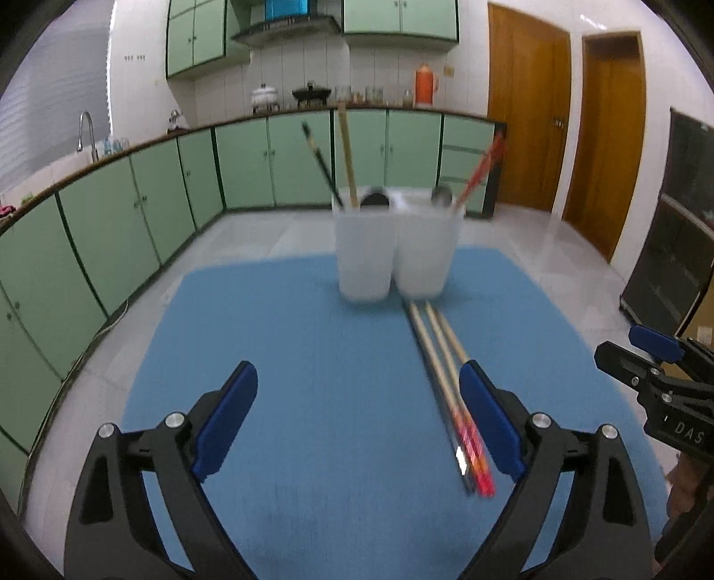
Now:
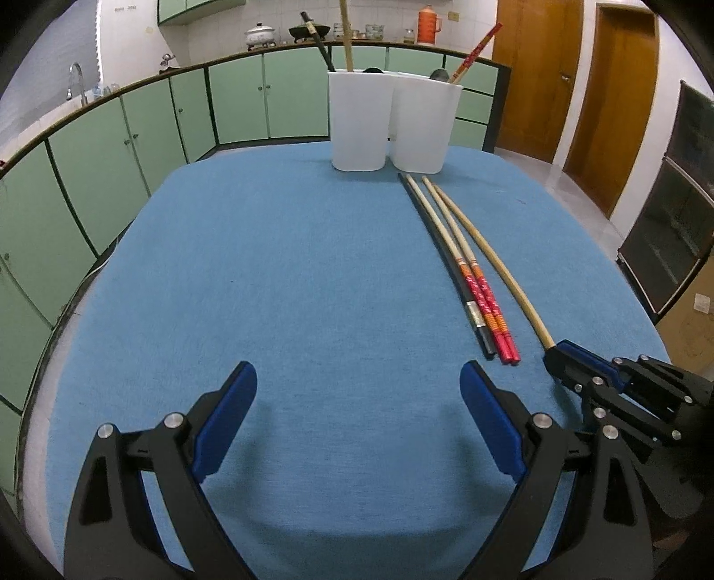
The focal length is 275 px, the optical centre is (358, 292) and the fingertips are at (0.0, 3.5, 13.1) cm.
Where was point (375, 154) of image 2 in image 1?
[380, 284]
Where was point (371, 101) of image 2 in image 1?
[375, 241]
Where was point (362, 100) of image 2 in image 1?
[367, 241]
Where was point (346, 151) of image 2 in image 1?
[352, 283]
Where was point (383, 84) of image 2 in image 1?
[387, 225]
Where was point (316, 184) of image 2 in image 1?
[324, 319]
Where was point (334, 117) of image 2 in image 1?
[341, 252]
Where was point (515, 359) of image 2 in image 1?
[491, 491]
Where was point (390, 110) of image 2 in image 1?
[394, 248]
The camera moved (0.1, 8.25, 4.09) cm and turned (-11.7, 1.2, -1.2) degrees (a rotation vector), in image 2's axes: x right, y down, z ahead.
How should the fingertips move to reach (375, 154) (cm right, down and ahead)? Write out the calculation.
In image 1: (380, 284)
Lens distortion: too large to triangulate
Estimated depth ≈ 29.1 cm
Right of the camera ≈ 2.0 cm
Down from the camera ≈ -16.1 cm
Offset = (right, down, depth) - fingertips = (2.0, -16.1, 29.1) - (0.0, 3.5, 13.1) = (2.0, -19.6, 16.0) cm
Between the fingers? no
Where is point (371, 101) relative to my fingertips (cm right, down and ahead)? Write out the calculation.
In image 1: (375, 241)
Lens distortion: too large to triangulate
Estimated depth ≈ 23.6 cm
Right of the camera ≈ 1.3 cm
Down from the camera ≈ -20.0 cm
Offset = (right, down, depth) - fingertips = (1.3, -20.0, 23.6) - (0.0, 3.5, 13.1) = (1.3, -23.5, 10.5) cm
Between the fingers? no
